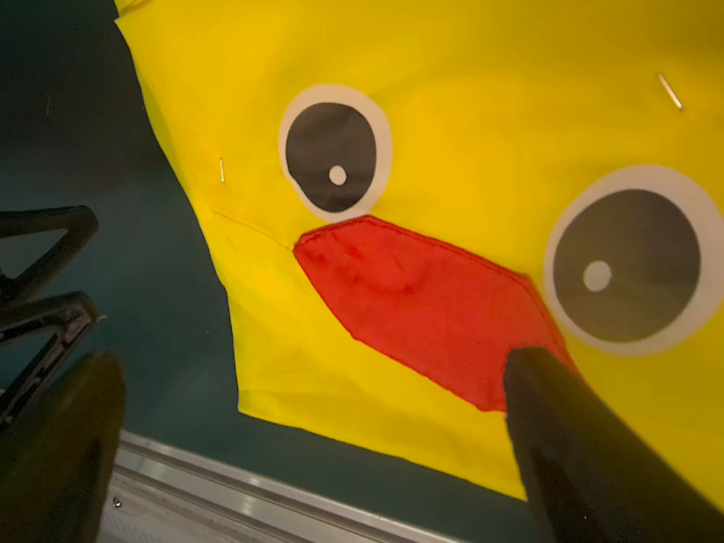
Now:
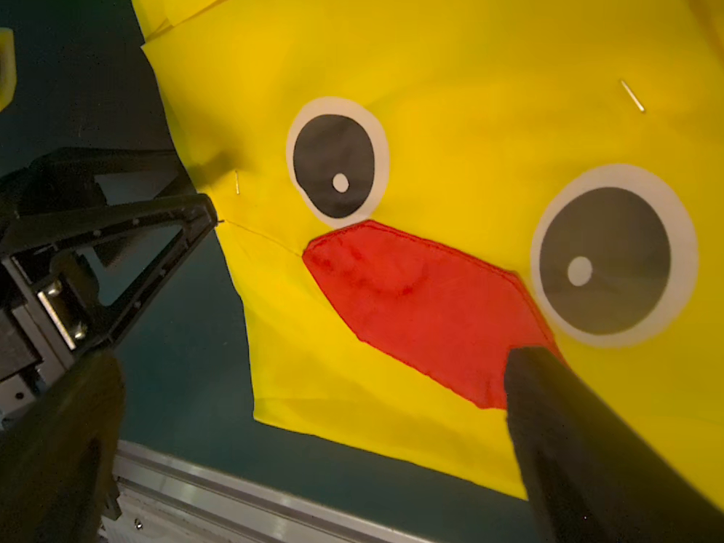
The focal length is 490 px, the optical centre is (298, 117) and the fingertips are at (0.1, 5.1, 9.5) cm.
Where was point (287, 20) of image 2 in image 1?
out of view
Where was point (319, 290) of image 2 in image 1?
[311, 285]
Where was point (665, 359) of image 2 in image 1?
[685, 370]
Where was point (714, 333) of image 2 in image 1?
out of view
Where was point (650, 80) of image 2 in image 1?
[693, 76]
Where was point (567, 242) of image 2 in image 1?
[586, 246]
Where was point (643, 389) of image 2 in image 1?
[658, 399]
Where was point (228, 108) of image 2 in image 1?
[214, 92]
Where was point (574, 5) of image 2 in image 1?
out of view
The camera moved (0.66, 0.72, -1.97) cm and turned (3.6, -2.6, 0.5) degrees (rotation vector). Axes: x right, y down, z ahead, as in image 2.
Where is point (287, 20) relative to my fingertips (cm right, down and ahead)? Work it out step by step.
In image 1: out of view, so can't triangulate
Depth ≈ 19.8 cm
Right of the camera ≈ -0.4 cm
Down from the camera ≈ -3.7 cm
Offset = (right, down, depth) - fingertips = (-0.4, -3.7, 19.8) - (0.1, 5.1, 9.5) = (-0.5, -8.8, 10.3) cm
Would closing now pinch that exact spot? no
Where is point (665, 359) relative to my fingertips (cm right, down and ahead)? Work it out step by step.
In image 1: (685, 370)
Lens distortion: small
Corrected for the turn = (685, 370) rotated by (-3.6, 2.6, -0.5) degrees = (740, 418)
Parallax in x = 740 - 665 = 75 px
Pixels from centre = 740 - 298 = 442 px
Depth = (focal length · move right - pixels from centre · move ahead) / parallax = (490 · 0.66 - 442 · (-1.97)) / 75 = (323.4 - (-870.74)) / 75 = 1194.14 / 75 = 15.9 cm
Right of the camera ≈ 11.9 cm
Down from the camera ≈ 7.4 cm
Offset = (right, down, depth) - fingertips = (11.9, 7.4, 15.9) - (0.1, 5.1, 9.5) = (11.8, 2.3, 6.4) cm
Would closing now pinch that exact spot? no
